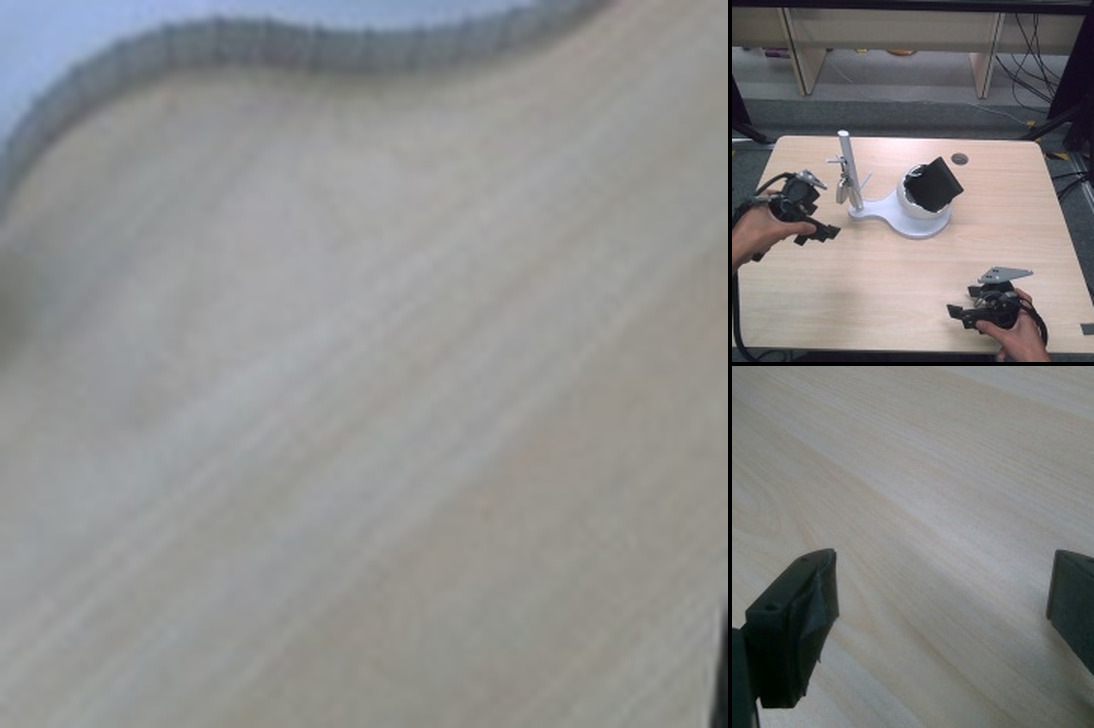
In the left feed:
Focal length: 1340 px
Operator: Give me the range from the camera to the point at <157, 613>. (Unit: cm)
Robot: 25 cm
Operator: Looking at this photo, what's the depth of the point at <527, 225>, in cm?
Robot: 29 cm
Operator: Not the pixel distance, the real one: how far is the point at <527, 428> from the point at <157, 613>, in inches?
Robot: 3 in
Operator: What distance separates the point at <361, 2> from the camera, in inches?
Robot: 11 in
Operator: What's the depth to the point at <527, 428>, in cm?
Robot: 27 cm
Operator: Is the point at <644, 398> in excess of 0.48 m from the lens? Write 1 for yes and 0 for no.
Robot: 0
